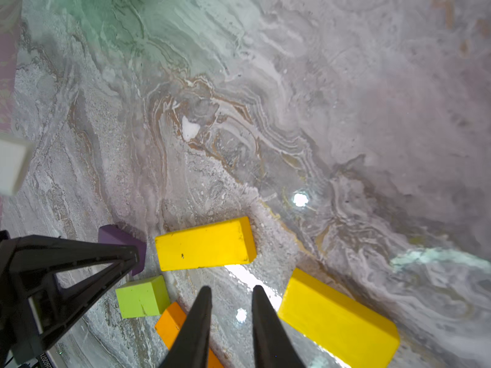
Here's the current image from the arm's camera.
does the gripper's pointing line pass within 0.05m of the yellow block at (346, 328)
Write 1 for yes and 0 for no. 0
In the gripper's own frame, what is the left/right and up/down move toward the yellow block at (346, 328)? right: 0.067m / down: 0.037m
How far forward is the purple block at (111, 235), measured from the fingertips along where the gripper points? 0.109m
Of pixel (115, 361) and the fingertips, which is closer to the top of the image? the fingertips
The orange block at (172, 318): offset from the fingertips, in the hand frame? left: 0.052m / down: 0.099m / forward: 0.051m
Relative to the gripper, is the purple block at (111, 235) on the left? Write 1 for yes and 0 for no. 1
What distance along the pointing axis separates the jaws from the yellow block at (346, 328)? 0.009m
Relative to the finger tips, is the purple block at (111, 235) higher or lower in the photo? higher
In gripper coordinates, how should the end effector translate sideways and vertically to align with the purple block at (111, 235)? left: 0.127m / down: 0.060m
